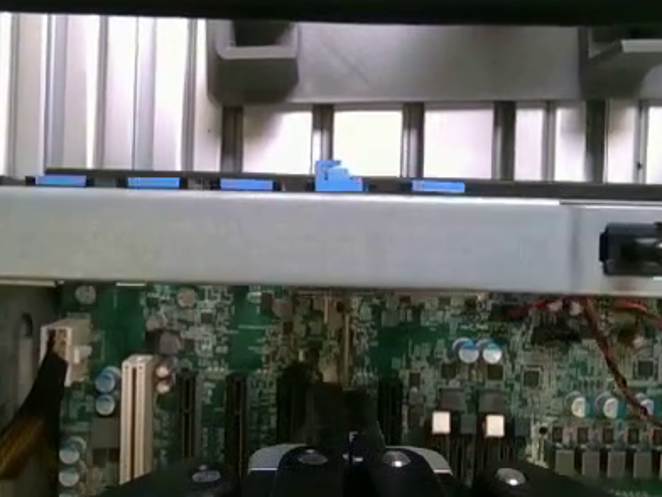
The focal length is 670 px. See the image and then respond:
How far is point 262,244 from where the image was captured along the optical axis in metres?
0.119

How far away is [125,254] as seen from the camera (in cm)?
11.8

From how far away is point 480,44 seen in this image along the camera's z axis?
28.8 centimetres

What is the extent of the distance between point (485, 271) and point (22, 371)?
0.668ft

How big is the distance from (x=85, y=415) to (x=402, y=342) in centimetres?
13.4

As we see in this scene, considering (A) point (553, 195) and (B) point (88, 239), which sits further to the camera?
(A) point (553, 195)

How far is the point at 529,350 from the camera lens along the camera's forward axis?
275 millimetres

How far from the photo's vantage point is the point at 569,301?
0.870 feet

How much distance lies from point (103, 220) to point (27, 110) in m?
0.199

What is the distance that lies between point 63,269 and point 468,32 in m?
0.222

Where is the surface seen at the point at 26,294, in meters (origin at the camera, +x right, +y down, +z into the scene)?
(-0.119, 0.018, 0.252)

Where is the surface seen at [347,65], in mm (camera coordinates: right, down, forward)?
(7, -79, 286)

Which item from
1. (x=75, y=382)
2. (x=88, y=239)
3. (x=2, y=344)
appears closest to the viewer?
(x=88, y=239)

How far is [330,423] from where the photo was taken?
135 mm

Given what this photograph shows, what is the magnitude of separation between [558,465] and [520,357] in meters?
0.045

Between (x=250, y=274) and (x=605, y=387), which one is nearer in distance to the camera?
(x=250, y=274)

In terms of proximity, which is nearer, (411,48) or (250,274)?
(250,274)

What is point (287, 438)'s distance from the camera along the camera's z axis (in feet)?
0.886

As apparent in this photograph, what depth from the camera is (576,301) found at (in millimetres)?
264

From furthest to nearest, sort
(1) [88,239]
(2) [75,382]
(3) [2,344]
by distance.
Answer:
(2) [75,382]
(3) [2,344]
(1) [88,239]

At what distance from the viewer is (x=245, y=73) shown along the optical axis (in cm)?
26.4

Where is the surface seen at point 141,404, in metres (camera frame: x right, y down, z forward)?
(-0.075, 0.062, 0.259)

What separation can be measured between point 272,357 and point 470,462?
3.52 inches
